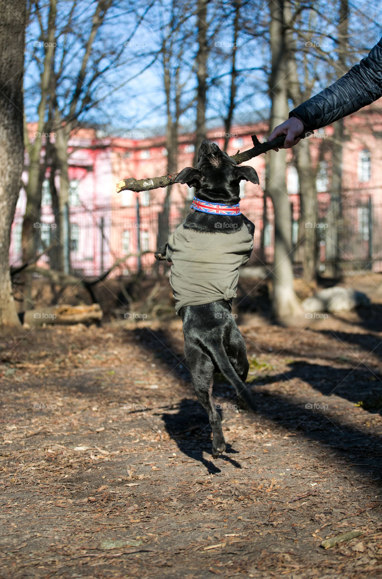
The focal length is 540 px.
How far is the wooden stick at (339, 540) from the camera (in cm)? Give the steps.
Edge pixels: (320, 546), (360, 530)
True size ≈ 20.1 cm
Size in pixels = √((360 − 320)² + (546 − 530)²) = 43 px
Depth = focal length × true size ÷ size in pixels = 540 × 20.1 ÷ 43 = 252.4 cm
